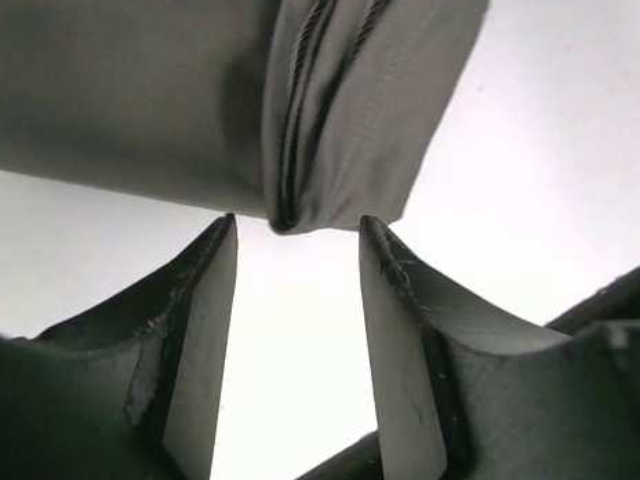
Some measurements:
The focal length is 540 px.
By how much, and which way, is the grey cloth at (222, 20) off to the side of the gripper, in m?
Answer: left: 0.024 metres
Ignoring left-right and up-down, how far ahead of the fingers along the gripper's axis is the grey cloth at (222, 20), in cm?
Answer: 7.0 centimetres
